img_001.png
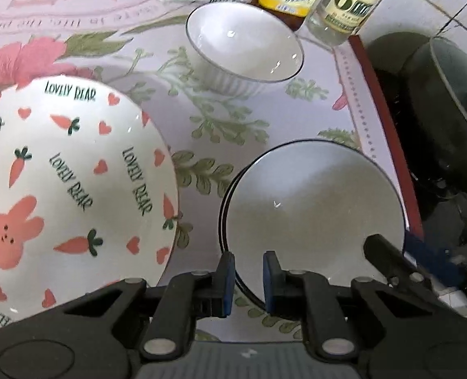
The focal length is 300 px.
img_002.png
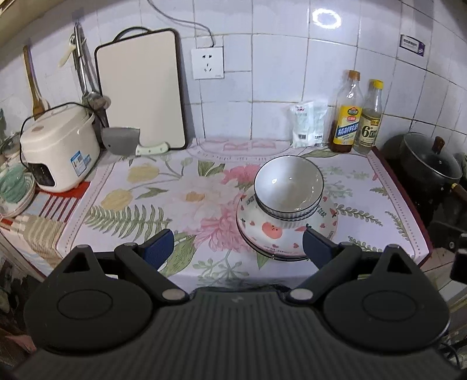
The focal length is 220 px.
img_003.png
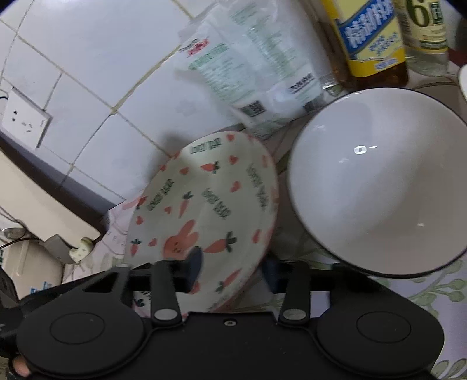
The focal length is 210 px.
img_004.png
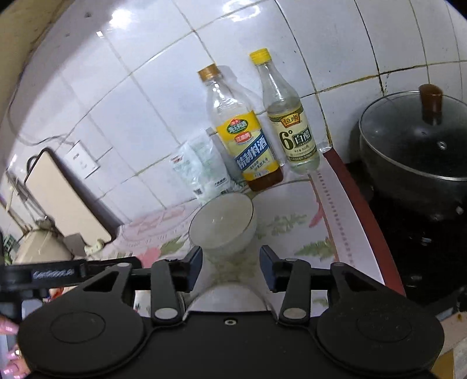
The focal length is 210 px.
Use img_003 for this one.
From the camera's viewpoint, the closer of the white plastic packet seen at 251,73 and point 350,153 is point 350,153.
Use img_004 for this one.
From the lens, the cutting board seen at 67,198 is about 526 mm away.
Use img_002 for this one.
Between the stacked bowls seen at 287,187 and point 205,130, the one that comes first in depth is the stacked bowls seen at 287,187.
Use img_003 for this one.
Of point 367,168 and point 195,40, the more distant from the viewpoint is point 195,40.
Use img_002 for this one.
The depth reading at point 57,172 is 458 mm.
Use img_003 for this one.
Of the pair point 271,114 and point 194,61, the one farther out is point 271,114.
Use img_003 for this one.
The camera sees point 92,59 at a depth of 168 mm.
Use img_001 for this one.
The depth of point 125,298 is 80 mm.
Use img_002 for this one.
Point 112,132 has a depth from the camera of 616 mm.
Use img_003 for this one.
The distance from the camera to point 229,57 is 163 mm.
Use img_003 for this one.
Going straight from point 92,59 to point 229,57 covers 160 mm.
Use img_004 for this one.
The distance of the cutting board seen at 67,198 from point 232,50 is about 602 mm.
